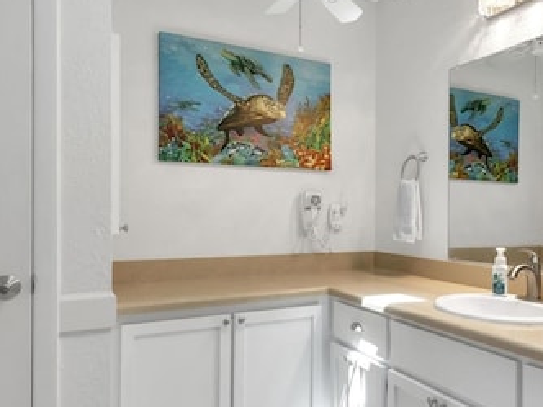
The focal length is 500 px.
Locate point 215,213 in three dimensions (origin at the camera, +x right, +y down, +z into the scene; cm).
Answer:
(-28, 5, 282)

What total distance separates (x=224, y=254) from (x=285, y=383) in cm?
82

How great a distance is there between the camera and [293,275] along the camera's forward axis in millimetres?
2866

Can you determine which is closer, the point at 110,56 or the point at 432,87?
the point at 110,56

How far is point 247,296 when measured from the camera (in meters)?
2.22

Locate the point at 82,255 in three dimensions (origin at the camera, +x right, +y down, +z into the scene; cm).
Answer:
(-59, 17, 176)

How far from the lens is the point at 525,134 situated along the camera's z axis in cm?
205

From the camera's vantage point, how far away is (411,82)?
2819mm

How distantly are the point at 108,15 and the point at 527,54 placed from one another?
5.39ft

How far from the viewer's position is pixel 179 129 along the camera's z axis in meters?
2.73

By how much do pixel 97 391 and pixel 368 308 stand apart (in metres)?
1.00

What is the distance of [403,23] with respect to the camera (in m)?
2.90

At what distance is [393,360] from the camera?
1.89m

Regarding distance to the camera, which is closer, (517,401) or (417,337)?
(517,401)

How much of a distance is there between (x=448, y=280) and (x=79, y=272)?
1.67 m

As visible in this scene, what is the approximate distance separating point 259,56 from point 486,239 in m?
1.60

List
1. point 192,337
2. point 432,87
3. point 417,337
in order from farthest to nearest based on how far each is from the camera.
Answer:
1. point 432,87
2. point 192,337
3. point 417,337

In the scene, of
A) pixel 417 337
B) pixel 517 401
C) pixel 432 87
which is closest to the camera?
pixel 517 401

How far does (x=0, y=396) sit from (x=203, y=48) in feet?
6.04

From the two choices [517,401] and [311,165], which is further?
[311,165]

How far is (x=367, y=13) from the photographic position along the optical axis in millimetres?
3151

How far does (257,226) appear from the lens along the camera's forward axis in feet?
9.53

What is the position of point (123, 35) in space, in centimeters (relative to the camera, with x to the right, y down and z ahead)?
(-70, -83, 265)
